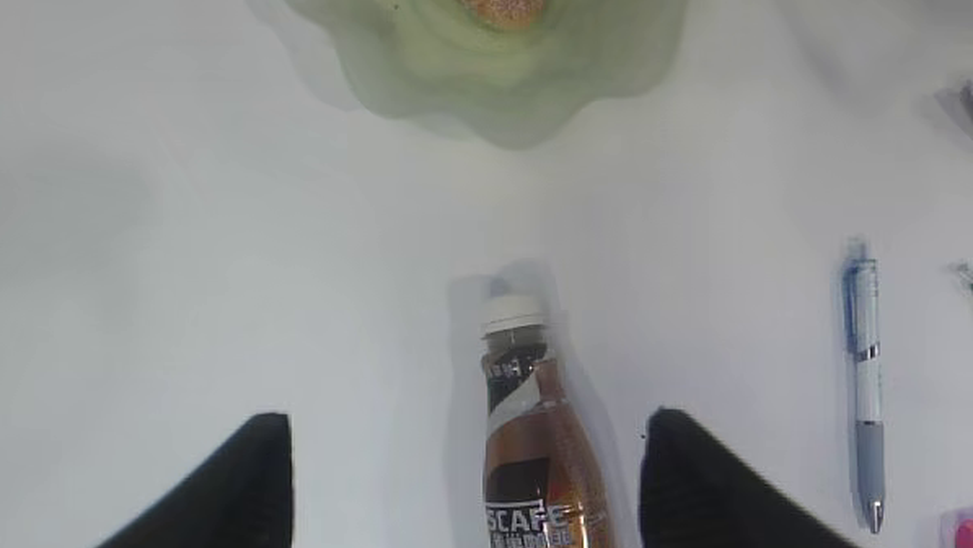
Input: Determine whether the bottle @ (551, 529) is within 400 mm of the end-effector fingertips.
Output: yes
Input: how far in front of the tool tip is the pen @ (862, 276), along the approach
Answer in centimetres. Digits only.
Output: 28.9
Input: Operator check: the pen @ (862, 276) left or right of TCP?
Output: right
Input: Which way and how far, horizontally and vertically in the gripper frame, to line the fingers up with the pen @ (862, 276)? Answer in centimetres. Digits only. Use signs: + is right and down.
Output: [21.0, 8.7]
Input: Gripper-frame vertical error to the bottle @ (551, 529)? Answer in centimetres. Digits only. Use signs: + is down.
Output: 16.8
